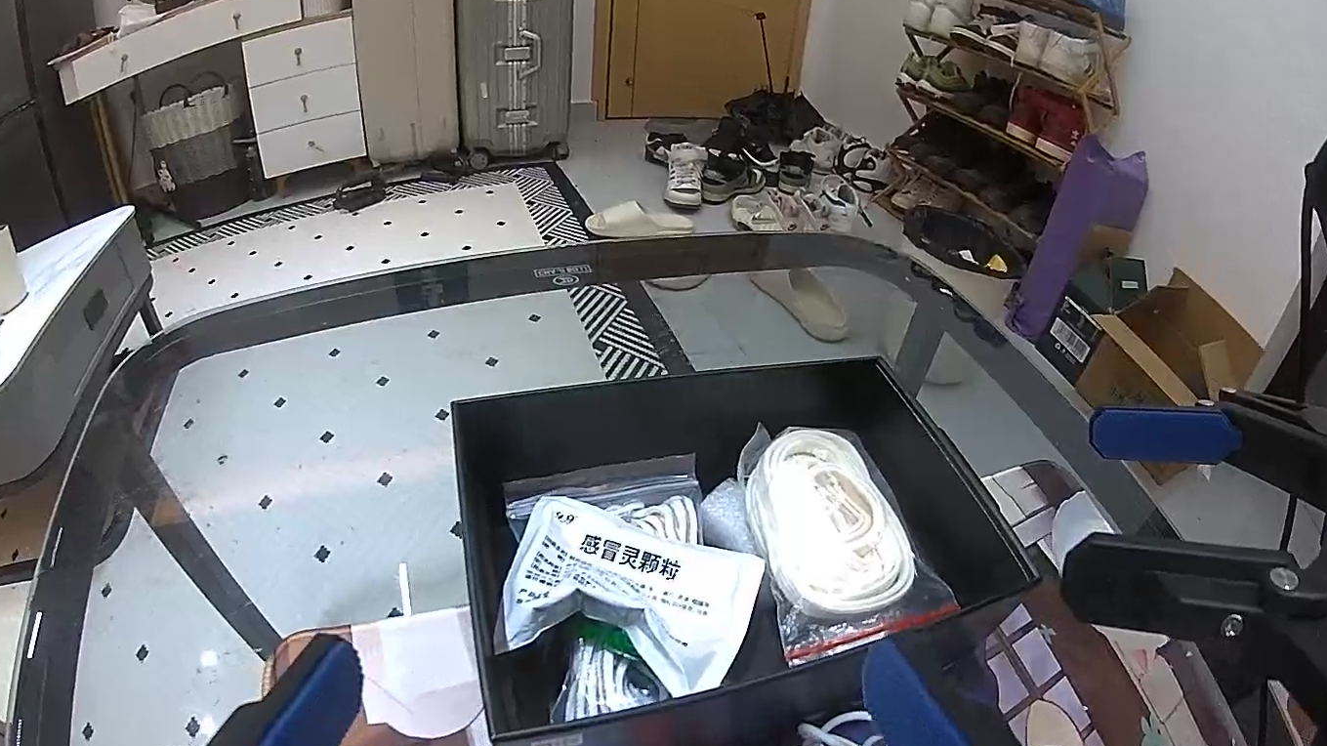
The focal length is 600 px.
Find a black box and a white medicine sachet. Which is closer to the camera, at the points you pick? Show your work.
Black box: pixel (707, 416), depth: about 23.2 cm
White medicine sachet: pixel (680, 600), depth: about 19.3 cm
Compare the depths: 19.3 < 23.2
Closer: white medicine sachet
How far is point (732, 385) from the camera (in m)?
0.225
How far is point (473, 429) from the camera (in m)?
0.205
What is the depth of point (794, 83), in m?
2.128
